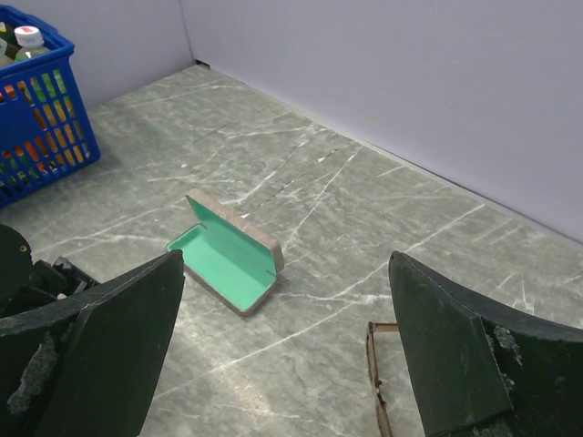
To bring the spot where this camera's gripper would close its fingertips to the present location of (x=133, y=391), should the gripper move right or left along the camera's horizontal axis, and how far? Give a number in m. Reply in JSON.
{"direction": "left", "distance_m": 0.043}

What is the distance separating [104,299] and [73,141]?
636mm

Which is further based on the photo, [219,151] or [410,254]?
[219,151]

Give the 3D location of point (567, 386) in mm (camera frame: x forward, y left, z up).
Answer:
(53, -40, -25)

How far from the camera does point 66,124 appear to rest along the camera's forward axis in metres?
0.585

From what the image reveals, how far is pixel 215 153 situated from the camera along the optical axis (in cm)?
68.2

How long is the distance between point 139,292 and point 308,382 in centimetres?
33.9

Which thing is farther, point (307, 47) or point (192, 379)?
point (307, 47)

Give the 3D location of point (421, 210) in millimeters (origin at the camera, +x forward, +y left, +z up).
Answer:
(578, -199, 9)

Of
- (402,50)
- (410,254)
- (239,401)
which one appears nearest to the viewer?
(239,401)

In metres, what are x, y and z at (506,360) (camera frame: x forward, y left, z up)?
(0.066, -0.039, -0.027)

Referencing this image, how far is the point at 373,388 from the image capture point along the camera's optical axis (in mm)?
395

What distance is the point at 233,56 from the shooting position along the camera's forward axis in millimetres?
854

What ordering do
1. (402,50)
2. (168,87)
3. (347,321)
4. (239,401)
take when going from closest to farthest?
(239,401) → (347,321) → (402,50) → (168,87)

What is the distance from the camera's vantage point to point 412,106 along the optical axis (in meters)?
0.602

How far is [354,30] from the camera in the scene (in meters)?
0.593

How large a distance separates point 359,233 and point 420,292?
437 mm

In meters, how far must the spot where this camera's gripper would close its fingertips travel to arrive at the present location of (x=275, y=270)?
0.313

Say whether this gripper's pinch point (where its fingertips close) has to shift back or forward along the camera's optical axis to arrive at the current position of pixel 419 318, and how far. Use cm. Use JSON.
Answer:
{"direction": "back", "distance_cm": 3.5}

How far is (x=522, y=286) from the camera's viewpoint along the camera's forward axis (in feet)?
1.584

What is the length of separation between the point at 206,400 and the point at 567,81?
565mm

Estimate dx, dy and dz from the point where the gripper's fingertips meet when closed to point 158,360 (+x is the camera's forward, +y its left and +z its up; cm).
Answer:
(-2.6, 4.3, -3.2)

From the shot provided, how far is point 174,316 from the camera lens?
0.451ft

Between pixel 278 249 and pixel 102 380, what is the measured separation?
1.133ft

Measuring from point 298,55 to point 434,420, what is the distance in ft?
2.355

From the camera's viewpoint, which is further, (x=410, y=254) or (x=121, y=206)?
(x=121, y=206)

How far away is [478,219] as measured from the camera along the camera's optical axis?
564mm
